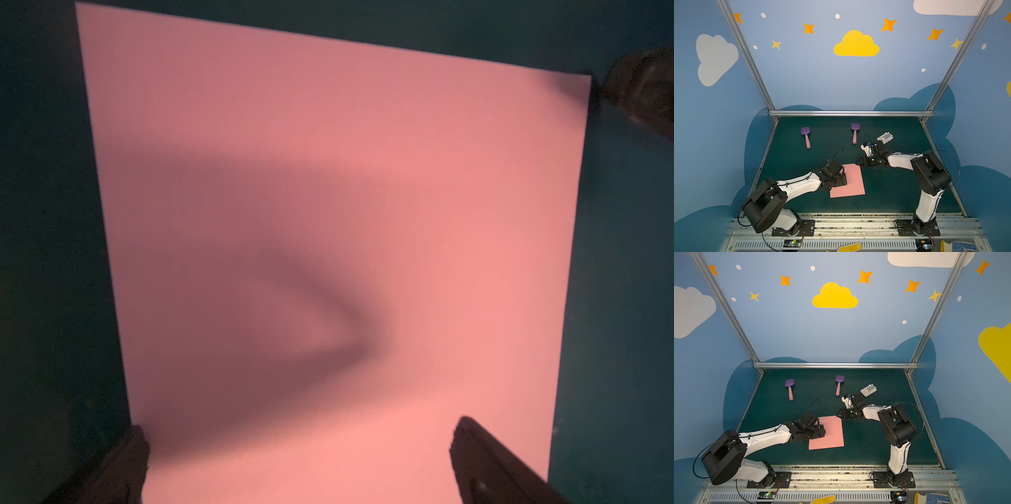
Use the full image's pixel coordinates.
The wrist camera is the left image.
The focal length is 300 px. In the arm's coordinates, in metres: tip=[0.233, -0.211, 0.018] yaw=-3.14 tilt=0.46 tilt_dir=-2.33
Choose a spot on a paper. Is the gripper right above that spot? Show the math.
Paper: pixel (339, 196)
Spot straight below the gripper: (282, 406)
Offset right in the picture ≈ 0.020 m
Offset up in the picture ≈ 0.067 m
Picture right, in the arm's axes = (cos(yaw), sin(yaw)) = (cos(-3.14), sin(-3.14)) = (-1.000, -0.002)
Picture up, in the arm's axes = (-sin(yaw), cos(yaw)) = (0.002, -1.000)
Move = offset right * picture right + offset up * picture up = 0.020 * (-1.000, -0.002) + 0.067 * (0.002, -1.000) = (-0.020, -0.067) m
Target = tip + move = (0.233, -0.211) + (-0.020, -0.067) = (0.213, -0.278) m
Distance to move = sqrt((-0.020)^2 + (-0.067)^2) = 0.070 m
Lined up (within 0.02 m)? 0.070 >= 0.02, so no
